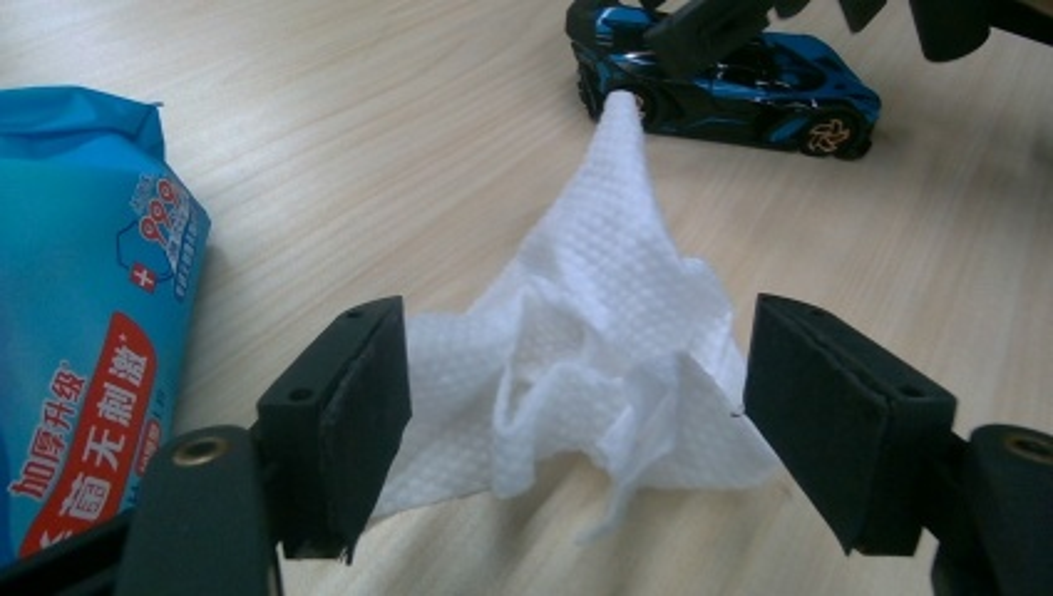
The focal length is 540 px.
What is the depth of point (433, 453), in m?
0.12
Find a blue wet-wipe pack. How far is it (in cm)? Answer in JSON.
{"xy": [103, 219], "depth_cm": 12.6}
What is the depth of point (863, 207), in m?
0.22
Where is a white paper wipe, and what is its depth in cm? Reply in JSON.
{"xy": [619, 398], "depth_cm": 12.7}
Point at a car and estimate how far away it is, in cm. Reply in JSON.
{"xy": [776, 98], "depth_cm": 22.7}
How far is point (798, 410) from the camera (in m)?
0.08
